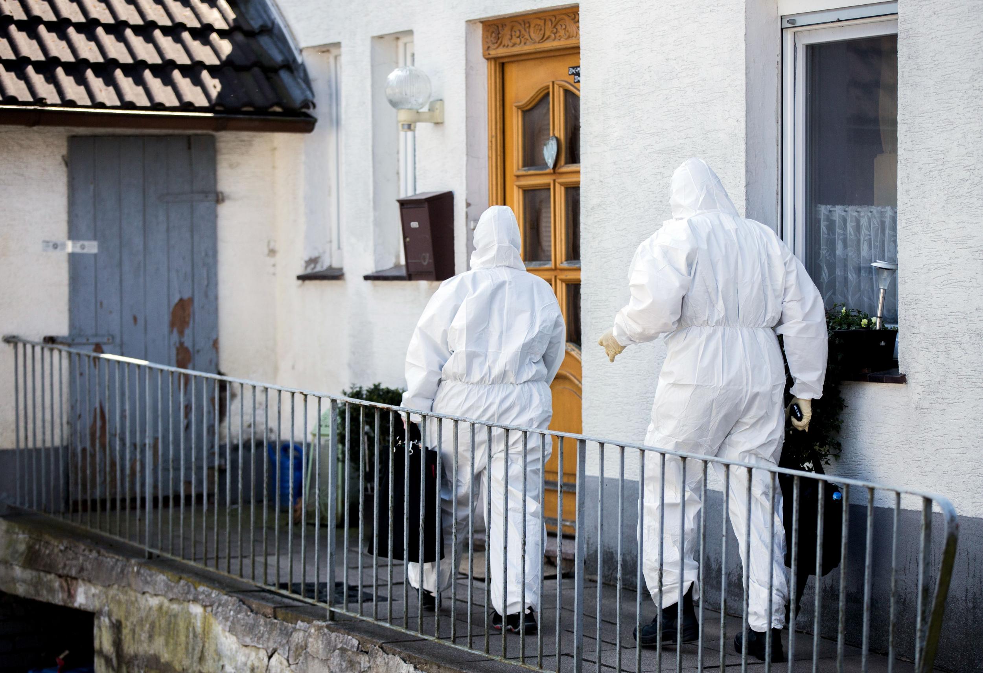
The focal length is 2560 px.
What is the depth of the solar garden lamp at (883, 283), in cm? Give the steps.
Edge pixels: (876, 260), (881, 328)
True size ~ 28.4 cm
Size in the image = sqrt((881 - 876)**2 + (328 - 260)**2) = 68 px
Depth = focal length * true size / size in the image = 2560 * 28.4 / 68 = 1069.2 cm
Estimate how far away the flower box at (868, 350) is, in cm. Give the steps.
Edge pixels: (831, 350), (894, 350)
True size ~ 25.3 cm
Size in the image = 894 - 831 = 63 px
Depth = focal length * true size / size in the image = 2560 * 25.3 / 63 = 1028.1 cm
